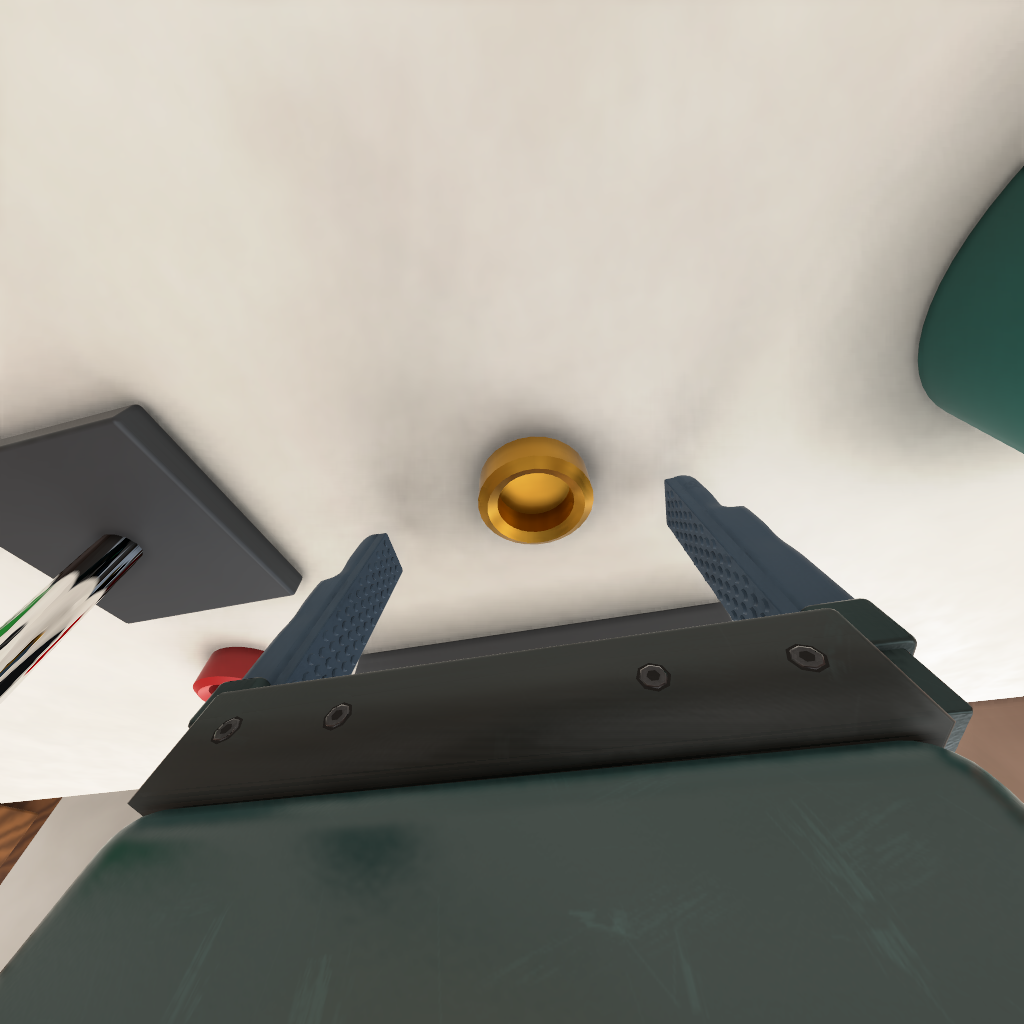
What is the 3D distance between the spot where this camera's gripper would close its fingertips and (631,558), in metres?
0.079

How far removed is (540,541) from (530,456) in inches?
1.71

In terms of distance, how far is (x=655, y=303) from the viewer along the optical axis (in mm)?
121

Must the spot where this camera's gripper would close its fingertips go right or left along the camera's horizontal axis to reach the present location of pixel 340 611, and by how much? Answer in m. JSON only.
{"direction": "left", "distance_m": 0.057}

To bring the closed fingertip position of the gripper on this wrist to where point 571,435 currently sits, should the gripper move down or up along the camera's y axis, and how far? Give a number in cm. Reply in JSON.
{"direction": "up", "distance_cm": 3.7}

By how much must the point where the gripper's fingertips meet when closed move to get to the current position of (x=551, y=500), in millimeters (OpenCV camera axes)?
(13, -12, 18)

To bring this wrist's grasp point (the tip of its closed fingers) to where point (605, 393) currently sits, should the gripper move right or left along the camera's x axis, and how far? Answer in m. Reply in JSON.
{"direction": "right", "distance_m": 0.030}

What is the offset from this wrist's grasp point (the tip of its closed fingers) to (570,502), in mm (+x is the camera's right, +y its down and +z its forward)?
(21, -11, 10)

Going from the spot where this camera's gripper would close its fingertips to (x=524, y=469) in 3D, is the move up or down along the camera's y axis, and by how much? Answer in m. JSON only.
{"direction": "up", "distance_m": 0.023}

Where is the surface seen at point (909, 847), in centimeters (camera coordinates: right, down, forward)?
(3.5, 3.0, 3.3)

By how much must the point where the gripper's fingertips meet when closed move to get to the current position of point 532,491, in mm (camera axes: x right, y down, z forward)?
(4, -16, 15)

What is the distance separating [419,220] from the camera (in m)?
0.105

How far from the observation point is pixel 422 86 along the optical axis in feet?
0.292

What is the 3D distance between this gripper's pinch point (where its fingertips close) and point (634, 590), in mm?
103

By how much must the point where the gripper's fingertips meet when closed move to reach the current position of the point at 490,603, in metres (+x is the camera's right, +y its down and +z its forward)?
(-0.018, 0.048, 0.073)

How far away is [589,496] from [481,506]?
44 millimetres

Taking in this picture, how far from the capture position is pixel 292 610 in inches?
8.86

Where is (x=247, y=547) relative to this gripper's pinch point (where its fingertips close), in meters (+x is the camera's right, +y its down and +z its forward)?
(-0.126, 0.010, 0.020)

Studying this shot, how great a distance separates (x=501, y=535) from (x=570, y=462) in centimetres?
4.6

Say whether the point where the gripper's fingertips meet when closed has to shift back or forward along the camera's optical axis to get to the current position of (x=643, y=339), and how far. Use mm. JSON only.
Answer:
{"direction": "back", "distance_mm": 25}
